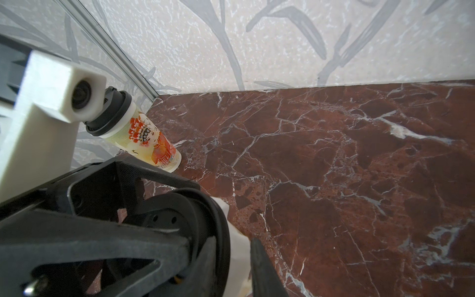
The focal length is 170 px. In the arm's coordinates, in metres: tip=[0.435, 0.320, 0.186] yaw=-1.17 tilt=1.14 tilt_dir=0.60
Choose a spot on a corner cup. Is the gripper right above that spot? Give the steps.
Corner cup: at (143, 136)
Spot straight below the gripper: (238, 247)
Gap right in the image ≈ -0.205 m
Gap up in the image ≈ 0.188 m
Image right, in the arm's axes = (cos(yaw), sin(yaw)) = (cos(-1.17), sin(-1.17)) = (0.390, -0.921)
Image up, in the arm's axes = (-sin(yaw), cos(yaw)) = (0.921, 0.390)
Move = gap right · image right + gap up · image up = -0.205 · (0.390, -0.921) + 0.188 · (0.921, 0.390) = (0.093, 0.262) m
Target = tip + move = (0.435, 0.320) + (0.093, 0.262) = (0.528, 0.582) m
Length of the move = √(0.093² + 0.262²) = 0.278 m
Lined up (within 0.02 m)? 0.278 ≥ 0.02, so no
